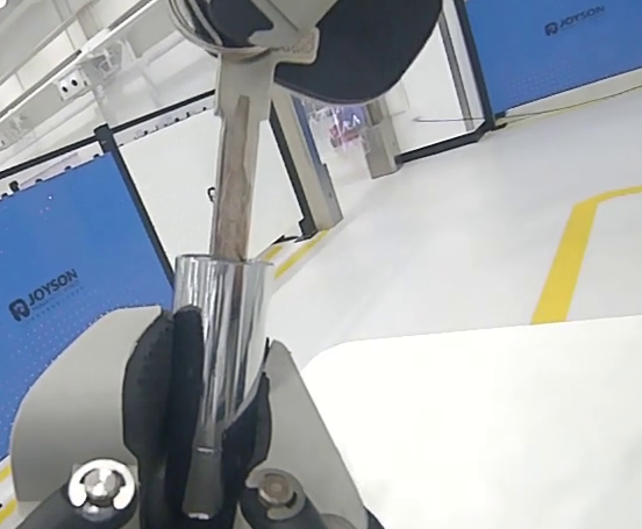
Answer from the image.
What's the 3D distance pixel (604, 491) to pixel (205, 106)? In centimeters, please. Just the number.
326.6
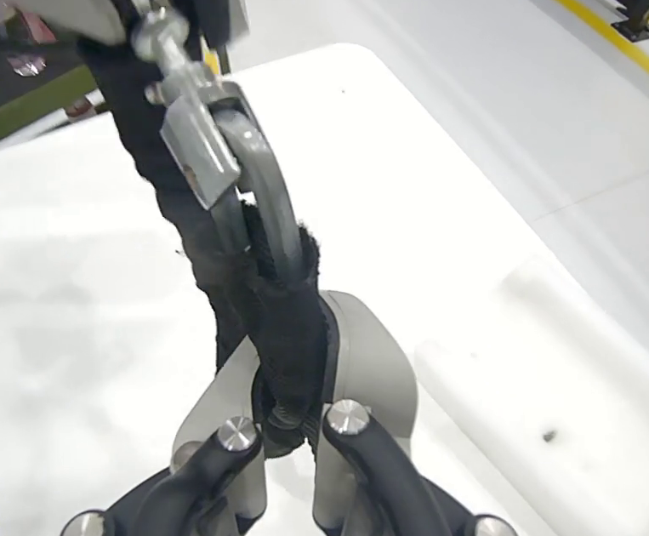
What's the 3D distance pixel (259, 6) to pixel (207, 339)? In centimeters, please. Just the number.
198.5
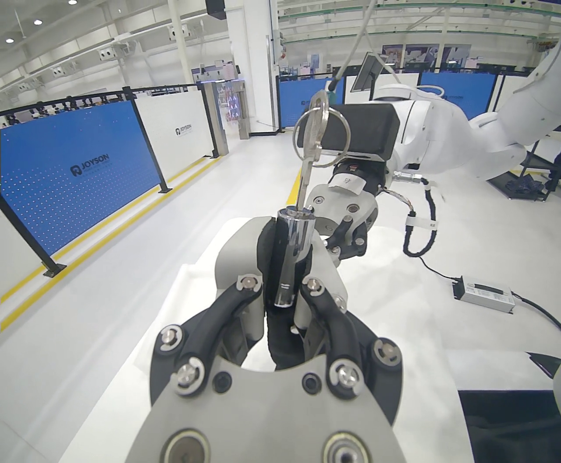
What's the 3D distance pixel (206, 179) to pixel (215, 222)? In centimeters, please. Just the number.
125.4
